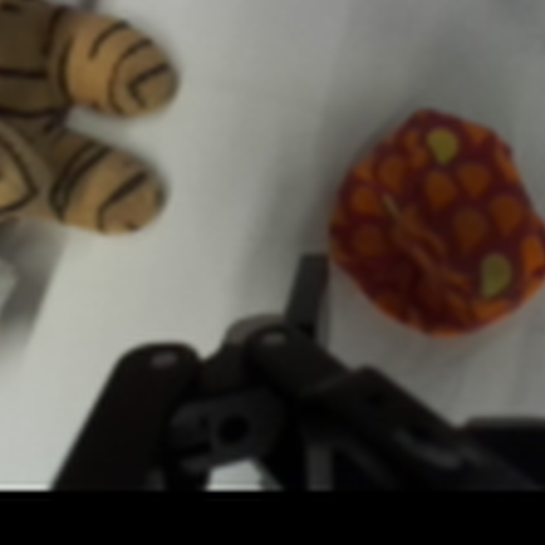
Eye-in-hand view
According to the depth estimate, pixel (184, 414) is 0.102 m from the camera.
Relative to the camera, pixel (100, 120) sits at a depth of 0.224 m.
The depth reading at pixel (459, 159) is 0.174 m.
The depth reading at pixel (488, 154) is 0.175 m.
